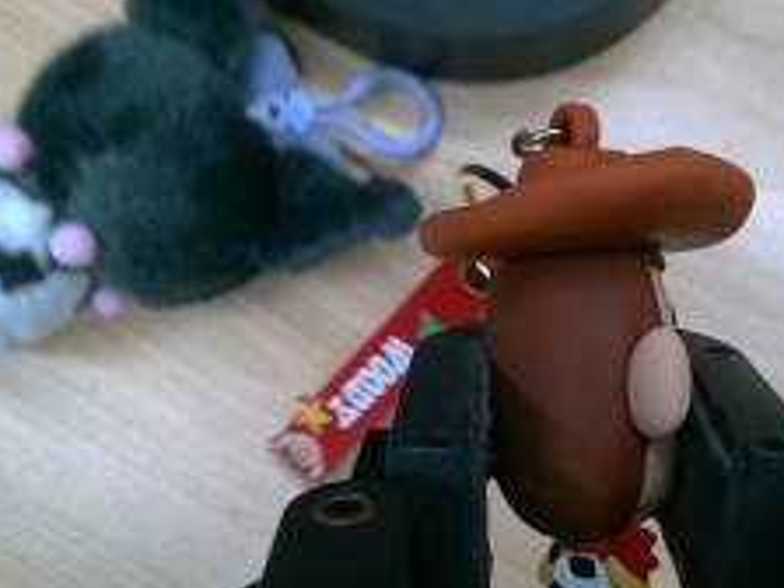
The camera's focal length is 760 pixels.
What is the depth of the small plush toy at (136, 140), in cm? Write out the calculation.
True span ≈ 6.8 cm
Edges: (101, 32), (188, 302)
Span in pixels = √((188 − 101)² + (302 − 32)²) = 284 px
Distance from the camera = focal length × true span / span in pixels = 760 × 6.8 / 284 = 18.2 cm
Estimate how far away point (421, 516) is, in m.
0.077
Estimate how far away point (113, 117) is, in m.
0.176
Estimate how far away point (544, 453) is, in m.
0.091
